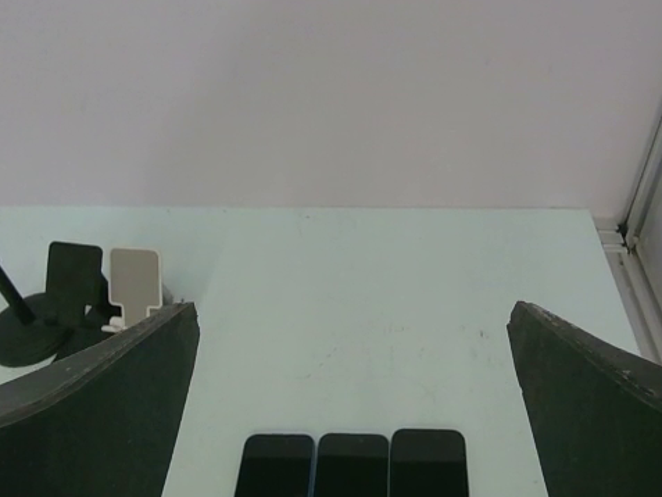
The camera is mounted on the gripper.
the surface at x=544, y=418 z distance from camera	0.121m
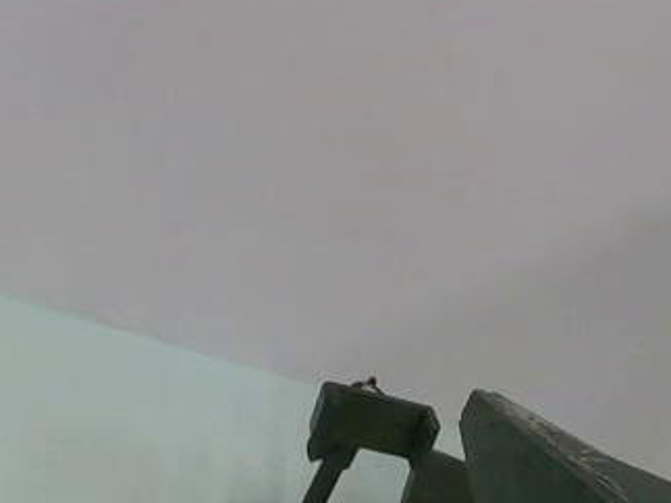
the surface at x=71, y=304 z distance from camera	0.773m
